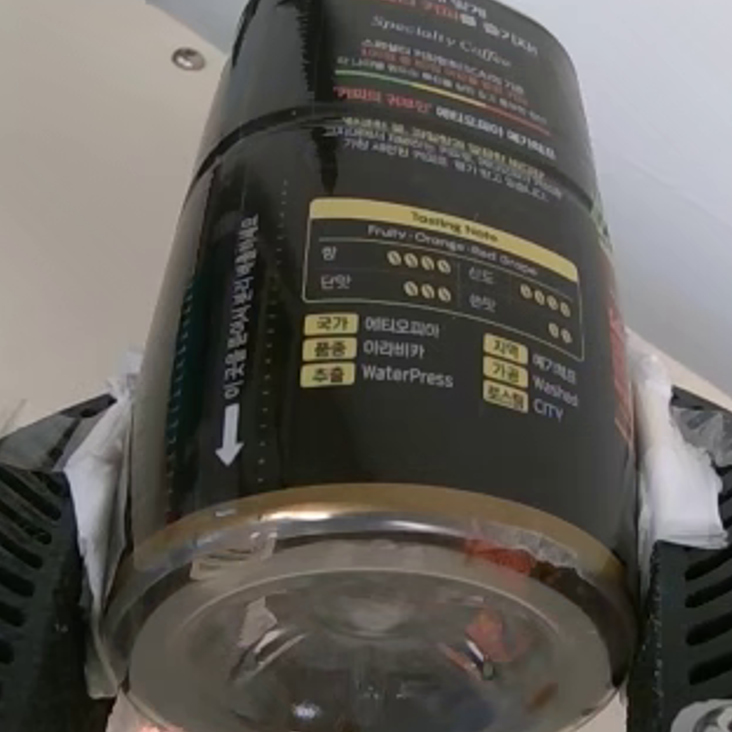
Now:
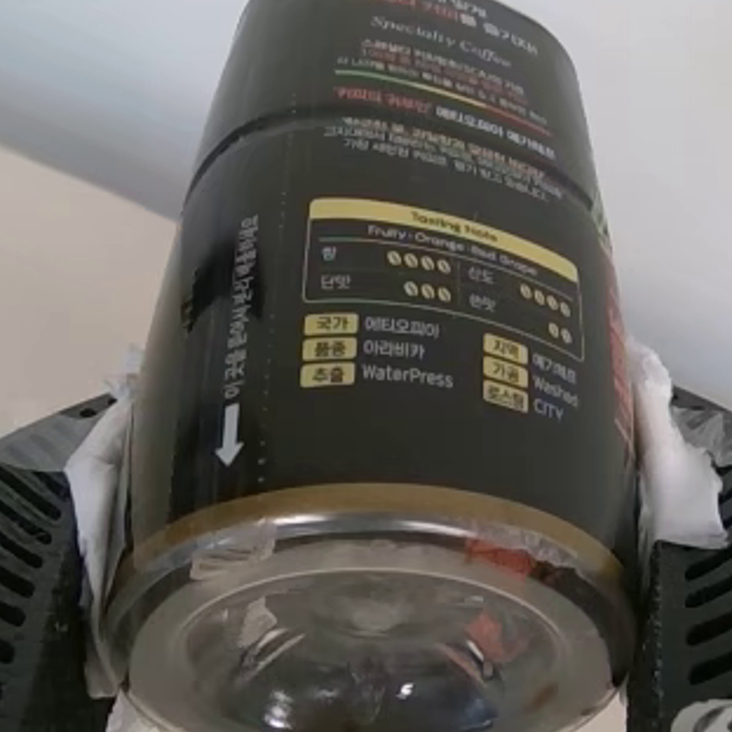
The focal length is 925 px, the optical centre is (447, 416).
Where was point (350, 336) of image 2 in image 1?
moved
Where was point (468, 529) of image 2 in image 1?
moved
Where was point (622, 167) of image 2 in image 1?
out of view
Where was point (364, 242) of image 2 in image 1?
moved
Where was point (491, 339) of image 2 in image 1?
moved
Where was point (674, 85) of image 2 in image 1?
out of view
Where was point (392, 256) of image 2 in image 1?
moved
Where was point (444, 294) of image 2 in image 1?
moved
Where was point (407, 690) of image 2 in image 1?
moved
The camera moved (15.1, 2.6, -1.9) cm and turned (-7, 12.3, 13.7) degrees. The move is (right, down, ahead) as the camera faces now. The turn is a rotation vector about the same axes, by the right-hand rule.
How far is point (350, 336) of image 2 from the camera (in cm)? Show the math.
In image 1: it moved, so can't triangulate
Depth ≈ 9.0 cm
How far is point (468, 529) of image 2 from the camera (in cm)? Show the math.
In image 1: it moved, so can't triangulate
Depth ≈ 8.2 cm
